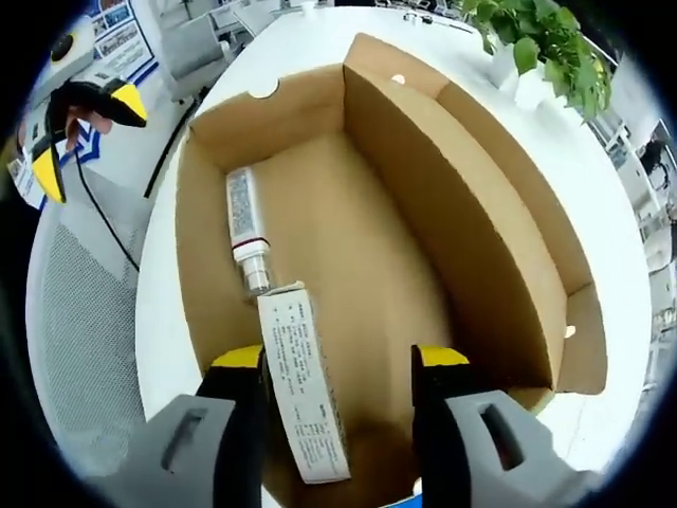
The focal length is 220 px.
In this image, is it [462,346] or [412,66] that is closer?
[462,346]

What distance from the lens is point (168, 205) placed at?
21.9 cm

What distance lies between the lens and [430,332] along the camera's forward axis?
0.155m

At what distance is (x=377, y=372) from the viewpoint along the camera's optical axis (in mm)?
147

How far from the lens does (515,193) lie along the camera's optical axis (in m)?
0.175

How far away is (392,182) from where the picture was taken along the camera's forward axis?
0.592 feet

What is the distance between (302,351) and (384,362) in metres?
0.083

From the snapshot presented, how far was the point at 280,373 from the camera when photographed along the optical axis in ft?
0.291

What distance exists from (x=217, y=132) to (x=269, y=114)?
2.00 inches

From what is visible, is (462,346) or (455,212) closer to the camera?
(455,212)

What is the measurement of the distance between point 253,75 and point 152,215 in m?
0.334

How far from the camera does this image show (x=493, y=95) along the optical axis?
0.909 ft

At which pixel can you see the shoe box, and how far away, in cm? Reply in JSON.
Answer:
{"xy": [423, 242], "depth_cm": 17.3}

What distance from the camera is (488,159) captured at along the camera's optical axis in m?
0.183

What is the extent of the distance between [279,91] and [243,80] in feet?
0.957

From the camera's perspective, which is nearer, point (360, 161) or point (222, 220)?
point (222, 220)

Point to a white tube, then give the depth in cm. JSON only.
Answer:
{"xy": [246, 235], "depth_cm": 16.1}

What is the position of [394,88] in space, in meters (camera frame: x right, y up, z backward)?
(0.049, 0.145, -0.158)

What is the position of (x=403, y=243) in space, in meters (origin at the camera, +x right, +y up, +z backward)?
(0.053, 0.005, -0.180)

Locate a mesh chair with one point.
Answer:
(78, 328)
